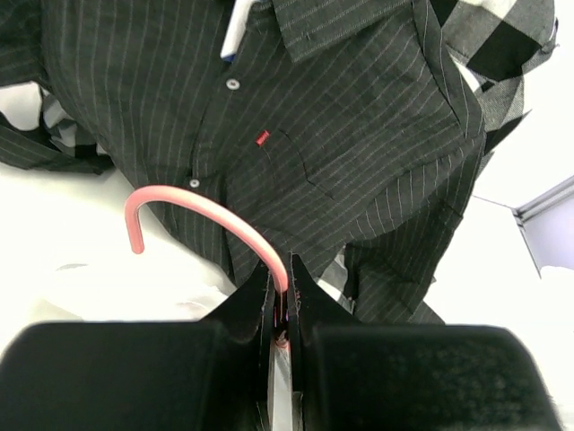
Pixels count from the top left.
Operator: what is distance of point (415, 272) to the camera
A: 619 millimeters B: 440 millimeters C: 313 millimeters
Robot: B: 440 millimeters
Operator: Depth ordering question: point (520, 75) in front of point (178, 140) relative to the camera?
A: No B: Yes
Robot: B: Yes
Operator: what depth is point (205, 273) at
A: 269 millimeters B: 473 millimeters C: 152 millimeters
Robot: B: 473 millimeters
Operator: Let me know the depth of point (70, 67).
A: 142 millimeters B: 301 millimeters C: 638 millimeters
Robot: B: 301 millimeters
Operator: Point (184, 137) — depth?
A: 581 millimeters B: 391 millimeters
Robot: B: 391 millimeters
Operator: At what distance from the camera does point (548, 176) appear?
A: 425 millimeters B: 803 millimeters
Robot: B: 803 millimeters
